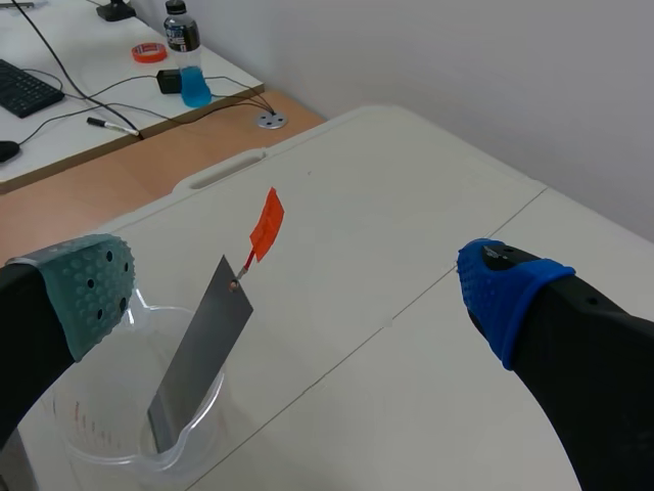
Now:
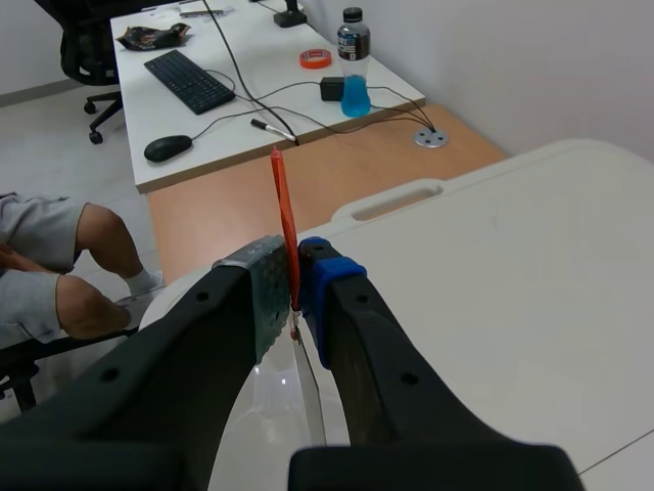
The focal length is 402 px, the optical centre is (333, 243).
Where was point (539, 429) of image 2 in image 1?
[347, 313]
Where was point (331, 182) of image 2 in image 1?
[181, 170]
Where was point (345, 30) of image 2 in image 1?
[171, 22]
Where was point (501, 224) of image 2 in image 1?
[315, 175]
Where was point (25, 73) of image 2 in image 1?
out of view
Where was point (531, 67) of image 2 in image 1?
[341, 49]
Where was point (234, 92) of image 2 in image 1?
[62, 91]
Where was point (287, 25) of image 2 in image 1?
[114, 18]
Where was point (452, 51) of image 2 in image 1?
[277, 39]
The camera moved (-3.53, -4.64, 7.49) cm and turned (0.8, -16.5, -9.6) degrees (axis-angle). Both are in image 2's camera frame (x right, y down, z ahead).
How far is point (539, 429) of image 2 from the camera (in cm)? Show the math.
Match in image 1: (347, 313)
Lens distortion: small
Corrected for the turn = (347, 313) rotated by (-0.8, 16.5, 9.6) degrees = (454, 334)
Shift in y = 334 - 429 = -95 px
Pixels from centre = 334 - 243 = 91 px
Depth = (focal length * move down - pixels from centre * move ahead) / shift = (402 * (-4.64) - 91 * 7.49) / (-95) = (-1865.28 - 681.59) / (-95) = -2546.87 / (-95) = 26.8 cm
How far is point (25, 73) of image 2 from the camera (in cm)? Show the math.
Match in image 1: out of view, so can't triangulate
Estimated depth ≈ 257.0 cm
